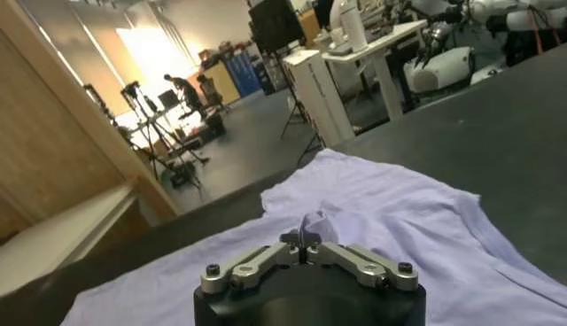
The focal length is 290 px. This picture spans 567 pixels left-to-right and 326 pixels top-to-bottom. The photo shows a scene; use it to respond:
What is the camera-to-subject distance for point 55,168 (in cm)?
134.8

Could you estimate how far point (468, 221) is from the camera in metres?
0.26

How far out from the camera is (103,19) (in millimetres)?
5029

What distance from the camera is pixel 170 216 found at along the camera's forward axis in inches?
45.42

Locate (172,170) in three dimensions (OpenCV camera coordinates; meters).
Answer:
(-1.482, 0.046, 3.826)

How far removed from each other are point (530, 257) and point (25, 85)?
5.447 feet

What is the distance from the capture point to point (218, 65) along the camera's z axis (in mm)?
6439

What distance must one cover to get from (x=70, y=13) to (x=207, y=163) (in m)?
3.38

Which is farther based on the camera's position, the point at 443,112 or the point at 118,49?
the point at 118,49

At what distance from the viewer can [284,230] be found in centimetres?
37.7

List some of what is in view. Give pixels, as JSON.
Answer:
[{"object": "fabric", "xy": [312, 226]}]

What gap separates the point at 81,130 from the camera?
4.269 feet

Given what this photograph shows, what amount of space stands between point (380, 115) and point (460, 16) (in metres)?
1.48

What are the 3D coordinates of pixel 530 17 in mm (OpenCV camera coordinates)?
(1134, -692, 1338)

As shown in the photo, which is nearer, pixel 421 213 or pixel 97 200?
pixel 421 213

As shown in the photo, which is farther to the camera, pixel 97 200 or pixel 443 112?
pixel 97 200

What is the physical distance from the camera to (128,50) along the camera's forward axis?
5.31 m

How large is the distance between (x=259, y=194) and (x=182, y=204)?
2840 mm
